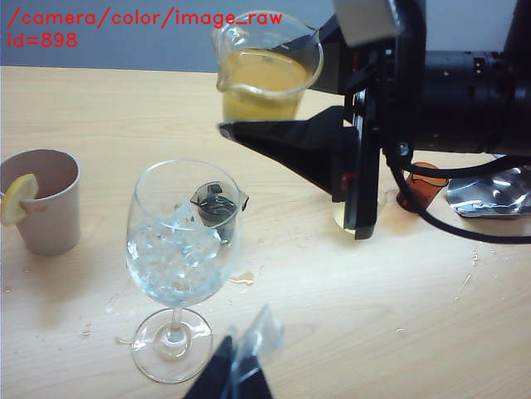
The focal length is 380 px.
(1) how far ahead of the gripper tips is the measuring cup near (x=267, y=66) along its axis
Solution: 16.5 centimeters
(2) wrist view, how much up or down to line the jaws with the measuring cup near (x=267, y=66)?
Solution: 4.1 centimeters up
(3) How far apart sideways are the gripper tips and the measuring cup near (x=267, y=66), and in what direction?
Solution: 0.5 centimeters right
